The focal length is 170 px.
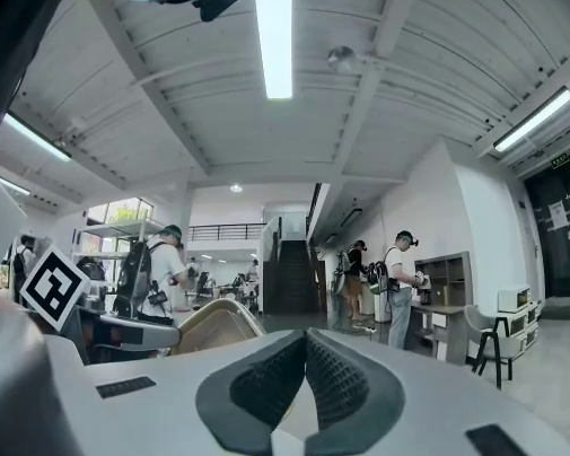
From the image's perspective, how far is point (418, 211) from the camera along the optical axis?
2327mm

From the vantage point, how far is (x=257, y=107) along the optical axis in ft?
5.863

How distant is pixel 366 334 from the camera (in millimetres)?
2062

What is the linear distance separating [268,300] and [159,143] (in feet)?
13.899

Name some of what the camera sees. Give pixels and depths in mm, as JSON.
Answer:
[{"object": "container", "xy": [208, 327], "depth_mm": 206}]

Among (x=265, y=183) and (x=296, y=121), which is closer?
(x=296, y=121)

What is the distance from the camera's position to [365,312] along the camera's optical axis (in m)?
3.168

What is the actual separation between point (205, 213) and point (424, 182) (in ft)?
19.280

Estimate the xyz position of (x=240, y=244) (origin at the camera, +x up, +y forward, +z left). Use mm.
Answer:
(-493, 5214, 1359)

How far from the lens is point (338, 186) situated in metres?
2.932

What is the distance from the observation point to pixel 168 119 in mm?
1652

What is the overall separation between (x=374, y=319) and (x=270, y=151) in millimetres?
3504

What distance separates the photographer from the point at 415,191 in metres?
2.377

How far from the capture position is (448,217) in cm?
168.4

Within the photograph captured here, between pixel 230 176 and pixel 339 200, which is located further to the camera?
pixel 339 200

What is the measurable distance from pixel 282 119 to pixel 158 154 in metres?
2.035

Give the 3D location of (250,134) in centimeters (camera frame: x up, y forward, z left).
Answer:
(125.9, 219.0, 48.4)

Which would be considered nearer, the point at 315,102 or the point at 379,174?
the point at 315,102
